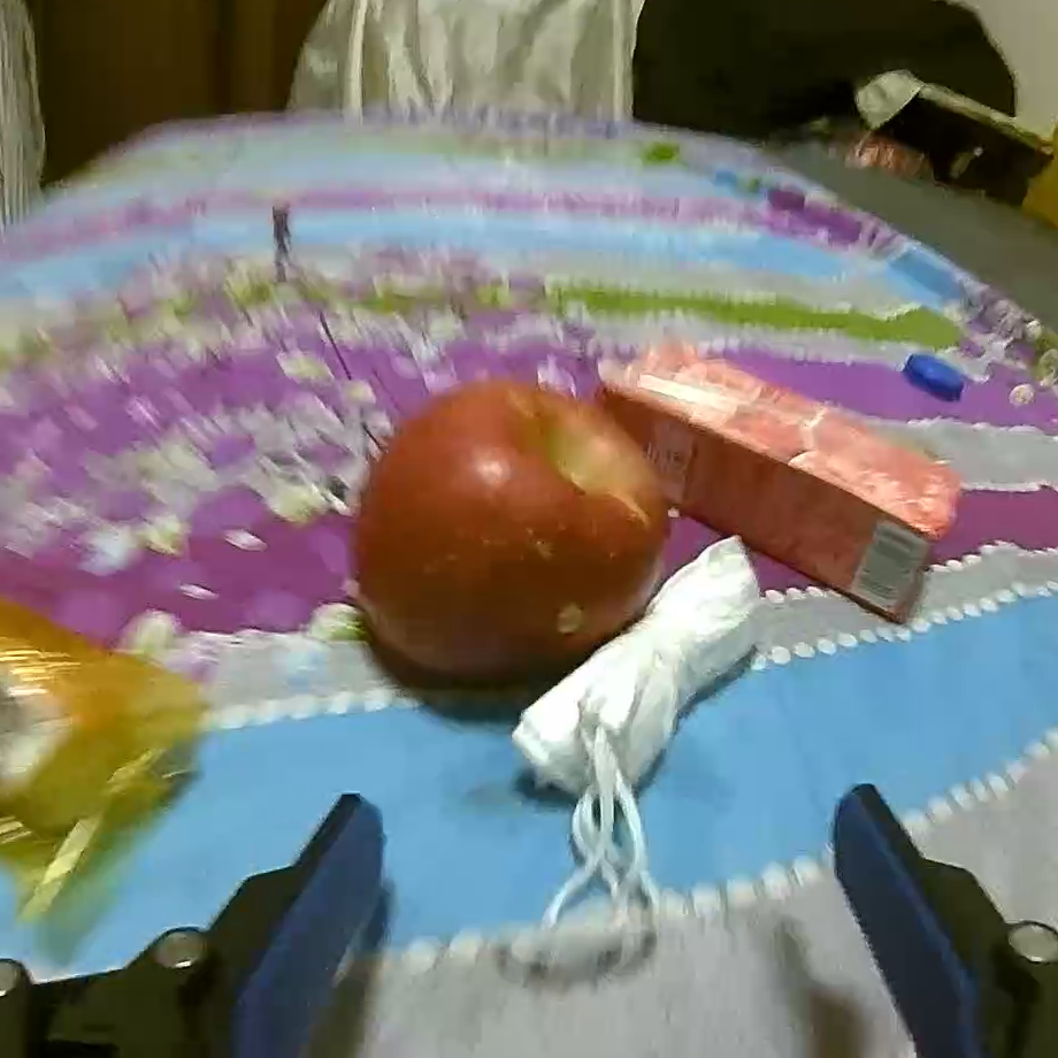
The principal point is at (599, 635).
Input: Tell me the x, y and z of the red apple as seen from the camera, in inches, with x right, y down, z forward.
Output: -0.9, -0.9, 6.1
